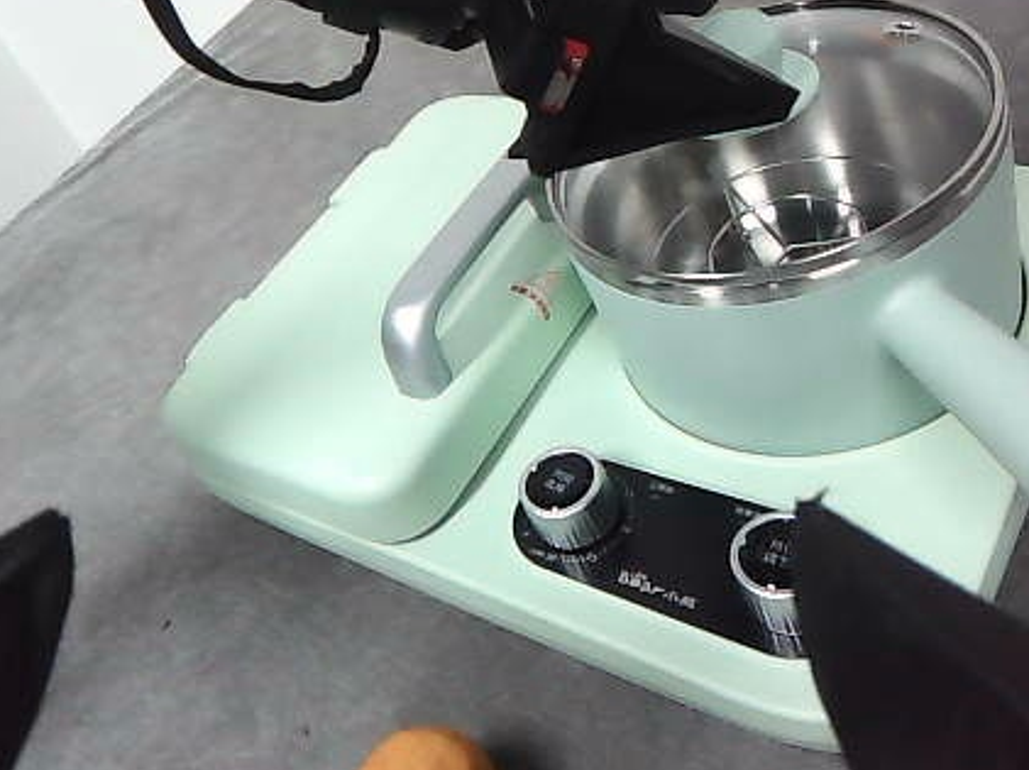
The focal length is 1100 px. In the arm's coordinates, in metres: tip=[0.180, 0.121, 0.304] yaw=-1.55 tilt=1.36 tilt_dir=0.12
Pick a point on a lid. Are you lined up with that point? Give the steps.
Lid: at (766, 213)
Where the gripper would land, going straight down: below the image
Gap right in the image ~ 0.063 m
Gap up in the image ~ 0.269 m
Image right, in the arm's axes = (cos(yaw), sin(yaw)) = (cos(-1.55), sin(-1.55)) = (0.021, -1.000)
Image up, in the arm's axes = (-sin(yaw), cos(yaw)) = (1.000, 0.021)
Move = gap right * image right + gap up * image up = 0.063 * (0.021, -1.000) + 0.269 * (1.000, 0.021) = (0.270, -0.057) m
Goal = tip + move = (0.180, 0.121) + (0.270, -0.057) = (0.450, 0.064) m
Length of the move = sqrt(0.270**2 + (-0.057)**2) = 0.276 m
Lined up (within 0.02 m)? 0.276 >= 0.02, so no
